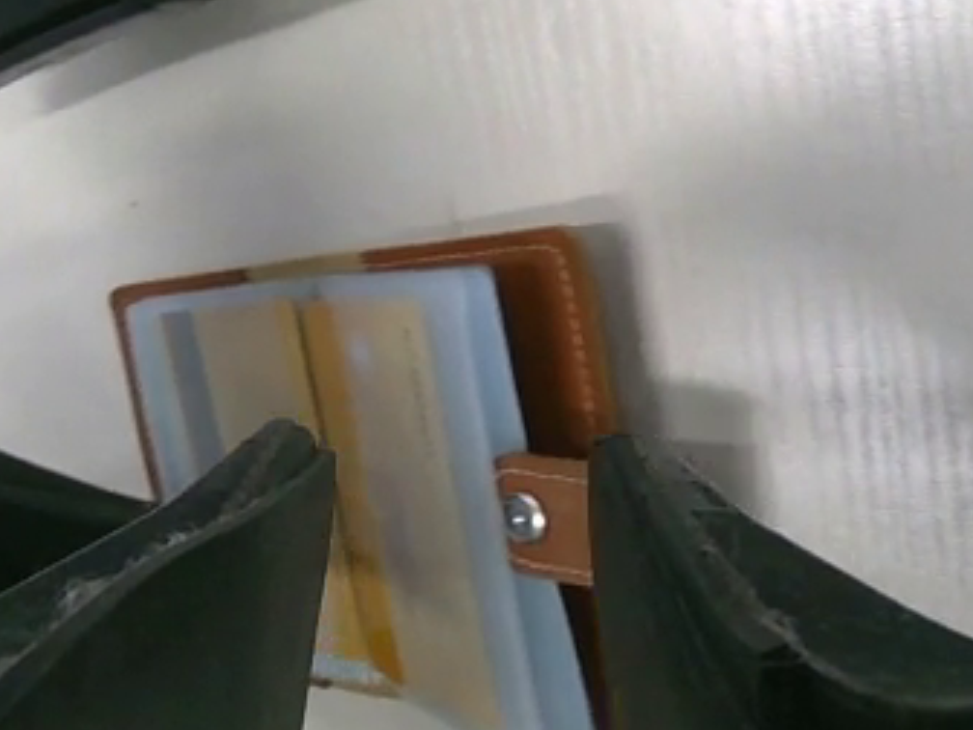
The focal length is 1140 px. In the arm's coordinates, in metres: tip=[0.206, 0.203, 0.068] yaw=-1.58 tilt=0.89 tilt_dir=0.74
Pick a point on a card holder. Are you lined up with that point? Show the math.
Card holder: at (545, 291)
Going straight down, the gripper lands at: (697, 346)
Offset right in the picture ≈ -0.024 m
Offset up in the picture ≈ 0.008 m
Picture right, in the arm's axes = (cos(yaw), sin(yaw)) = (cos(-1.58), sin(-1.58)) = (-0.009, -1.000)
Picture up, in the arm's axes = (-sin(yaw), cos(yaw)) = (1.000, -0.009)
Move = offset right * picture right + offset up * picture up = -0.024 * (-0.009, -1.000) + 0.008 * (1.000, -0.009) = (0.008, 0.024) m
Goal = tip + move = (0.206, 0.203) + (0.008, 0.024) = (0.214, 0.227) m
Distance to move = sqrt(0.008^2 + 0.024^2) = 0.025 m
Lined up (within 0.02 m)? 0.025 >= 0.02, so no
